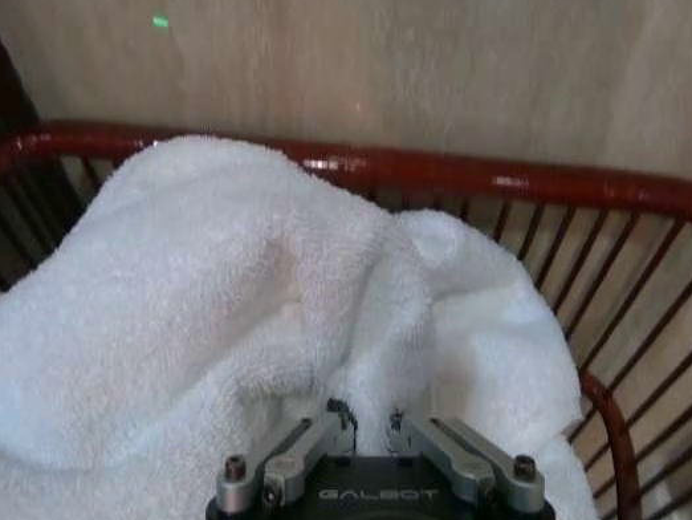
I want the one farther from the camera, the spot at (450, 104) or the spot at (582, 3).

the spot at (450, 104)

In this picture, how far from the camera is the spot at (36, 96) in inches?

9.7 inches

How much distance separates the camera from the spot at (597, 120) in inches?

8.8 inches

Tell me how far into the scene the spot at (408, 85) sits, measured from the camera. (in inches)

8.9 inches

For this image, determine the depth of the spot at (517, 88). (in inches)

8.7 inches

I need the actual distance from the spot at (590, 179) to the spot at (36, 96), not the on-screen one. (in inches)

12.1 inches

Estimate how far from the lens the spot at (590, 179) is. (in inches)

8.8 inches

